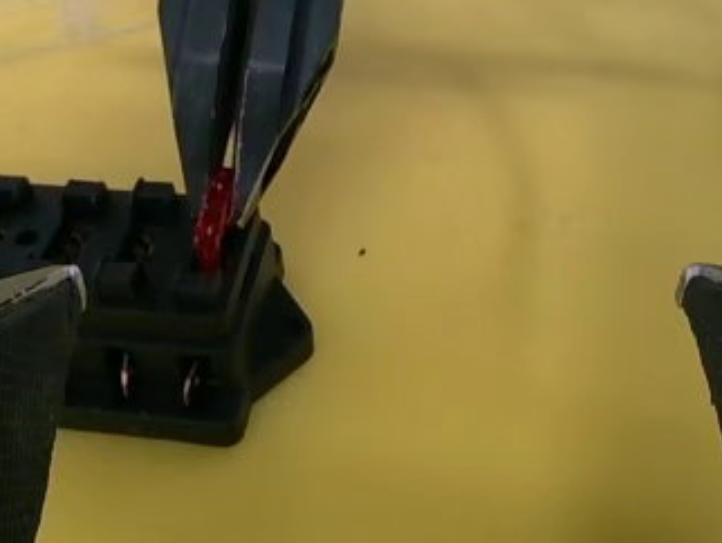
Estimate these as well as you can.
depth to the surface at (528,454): 16.6 centimeters
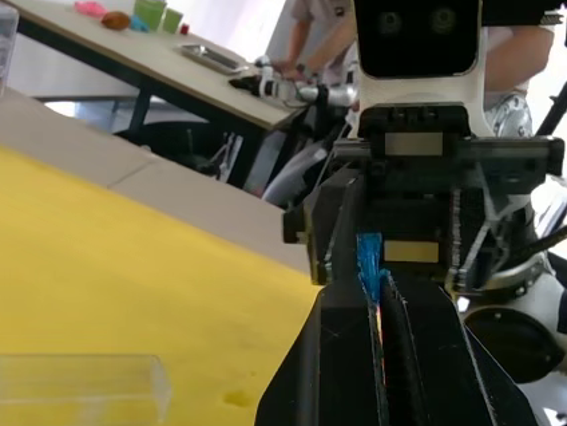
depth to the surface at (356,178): 18.0 centimeters
